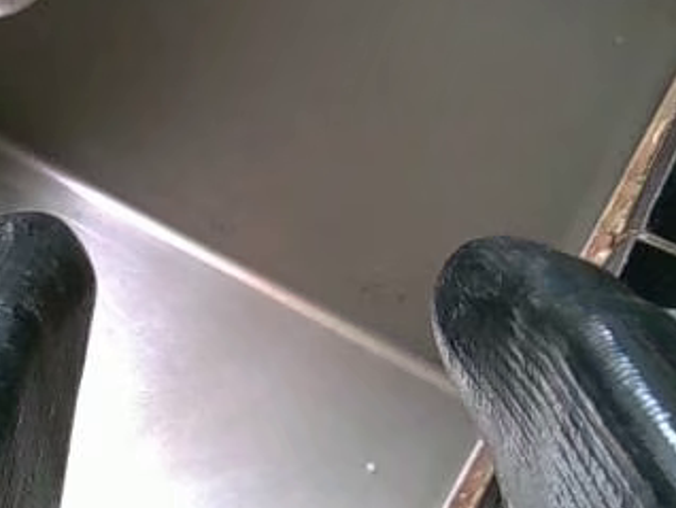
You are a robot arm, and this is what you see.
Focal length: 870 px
Checking: how far is point 526,139 from my camera right now?
A) 33.7 cm B) 54.1 cm
Answer:
A
Is point 339,200 less than 25 cm out from the lens?
A) Yes B) No
Answer:
B
Depth to point 517,453, please.
A) 5.1 cm B) 1.7 cm C) 3.0 cm D) 8.8 cm
Answer:
D
